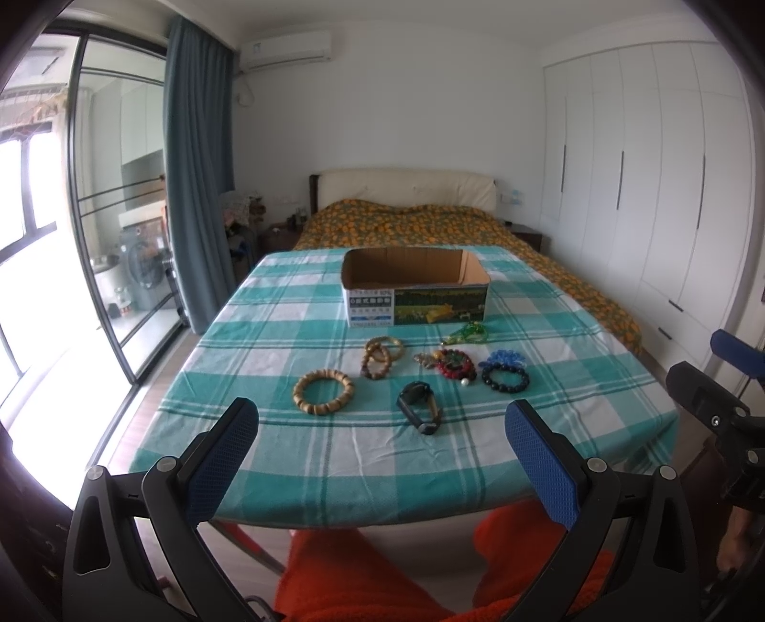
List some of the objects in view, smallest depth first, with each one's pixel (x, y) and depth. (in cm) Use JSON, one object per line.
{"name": "bed", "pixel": [415, 444], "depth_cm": 33.2}
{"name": "black wristwatch", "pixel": [416, 391], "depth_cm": 37.9}
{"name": "brown bead bracelet", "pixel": [341, 401], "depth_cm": 38.4}
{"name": "red bead bracelet", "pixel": [456, 364], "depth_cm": 45.1}
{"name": "green bracelet", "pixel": [475, 332], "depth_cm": 53.4}
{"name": "open cardboard box", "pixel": [386, 286], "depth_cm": 72.4}
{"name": "blue curtain", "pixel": [197, 111], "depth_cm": 134.7}
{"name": "washing machine", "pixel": [144, 248], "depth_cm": 186.5}

